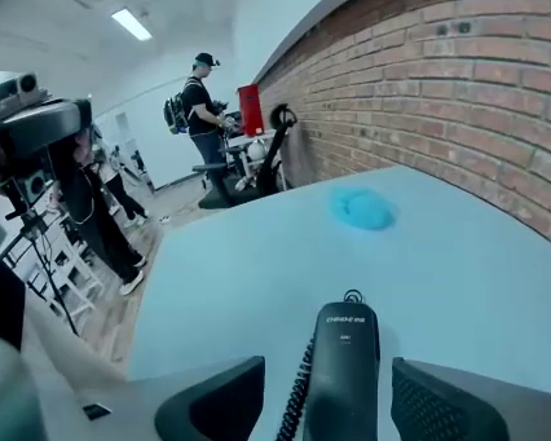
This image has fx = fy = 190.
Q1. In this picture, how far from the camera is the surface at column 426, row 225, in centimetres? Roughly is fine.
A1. Approx. 29 cm

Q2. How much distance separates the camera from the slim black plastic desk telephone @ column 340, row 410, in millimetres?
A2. Approx. 78 mm

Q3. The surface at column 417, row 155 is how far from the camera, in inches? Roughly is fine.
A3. Approx. 21 in

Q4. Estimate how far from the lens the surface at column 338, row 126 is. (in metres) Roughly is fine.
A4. Approx. 1.00 m

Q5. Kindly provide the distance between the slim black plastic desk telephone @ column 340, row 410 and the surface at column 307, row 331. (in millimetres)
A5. Approx. 113 mm

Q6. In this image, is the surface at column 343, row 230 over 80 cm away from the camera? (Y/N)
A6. N

